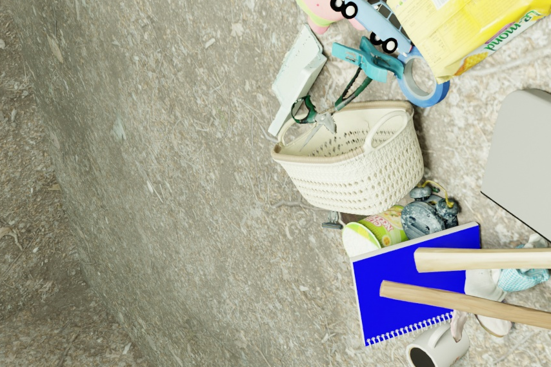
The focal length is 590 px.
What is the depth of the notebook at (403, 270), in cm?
94.0
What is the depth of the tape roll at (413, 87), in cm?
88.8
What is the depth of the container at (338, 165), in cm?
96.3
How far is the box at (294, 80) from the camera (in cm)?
109.2
